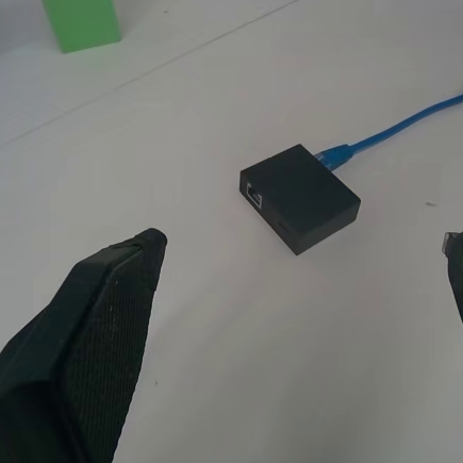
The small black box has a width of 5.3 cm.
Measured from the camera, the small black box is 21.7 cm away.
